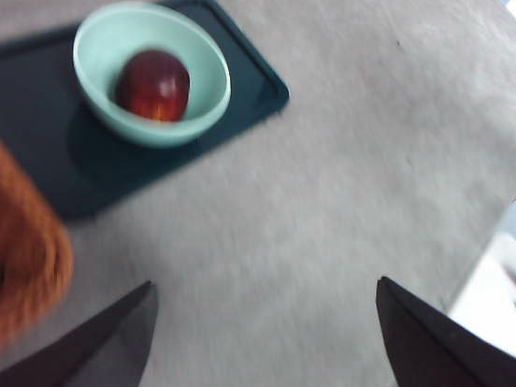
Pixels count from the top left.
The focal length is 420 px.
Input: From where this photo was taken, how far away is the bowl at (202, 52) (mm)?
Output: I'd say 378 millimetres.
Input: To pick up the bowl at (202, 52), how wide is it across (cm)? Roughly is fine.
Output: I'd estimate 13 centimetres.
